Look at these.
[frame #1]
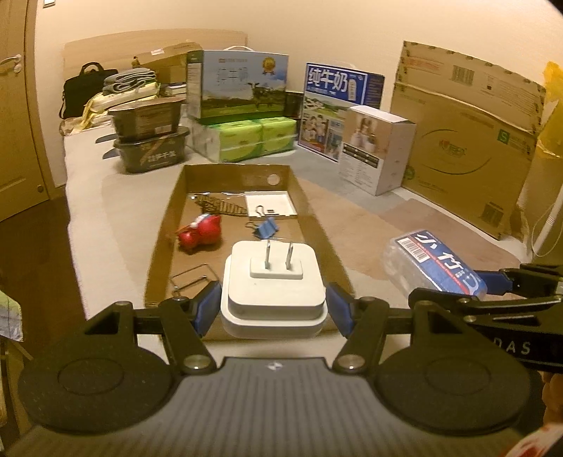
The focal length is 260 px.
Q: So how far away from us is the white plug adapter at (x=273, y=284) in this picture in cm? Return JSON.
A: {"value_cm": 13.8}
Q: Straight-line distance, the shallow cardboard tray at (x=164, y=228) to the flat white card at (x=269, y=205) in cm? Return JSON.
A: {"value_cm": 22.2}
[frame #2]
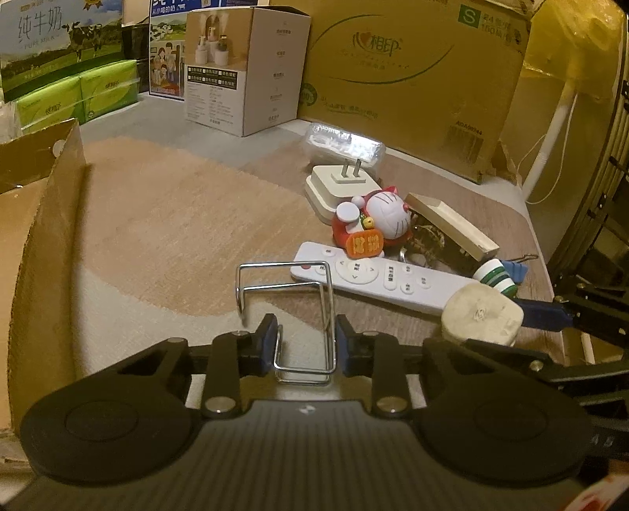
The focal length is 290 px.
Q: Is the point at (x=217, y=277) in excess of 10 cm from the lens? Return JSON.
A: {"value": true}
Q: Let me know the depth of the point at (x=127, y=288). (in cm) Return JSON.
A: {"value_cm": 16.8}
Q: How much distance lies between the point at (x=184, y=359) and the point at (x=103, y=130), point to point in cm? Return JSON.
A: {"value_cm": 45.3}
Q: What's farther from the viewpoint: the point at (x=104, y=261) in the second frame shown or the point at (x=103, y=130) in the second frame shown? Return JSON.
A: {"value": "point at (x=103, y=130) in the second frame shown"}
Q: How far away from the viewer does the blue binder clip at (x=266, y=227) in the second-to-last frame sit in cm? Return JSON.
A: {"value_cm": 41.5}
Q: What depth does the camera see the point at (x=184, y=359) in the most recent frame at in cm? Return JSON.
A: {"value_cm": 8.8}
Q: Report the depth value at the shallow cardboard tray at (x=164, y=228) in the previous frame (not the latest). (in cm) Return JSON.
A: {"value_cm": 32.0}
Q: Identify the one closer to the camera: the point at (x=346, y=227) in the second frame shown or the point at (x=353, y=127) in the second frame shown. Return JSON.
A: {"value": "point at (x=346, y=227) in the second frame shown"}
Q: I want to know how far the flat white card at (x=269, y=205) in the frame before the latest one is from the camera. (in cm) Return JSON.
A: {"value_cm": 49.3}
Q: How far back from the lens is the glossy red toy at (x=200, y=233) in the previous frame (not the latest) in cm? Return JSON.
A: {"value_cm": 35.8}
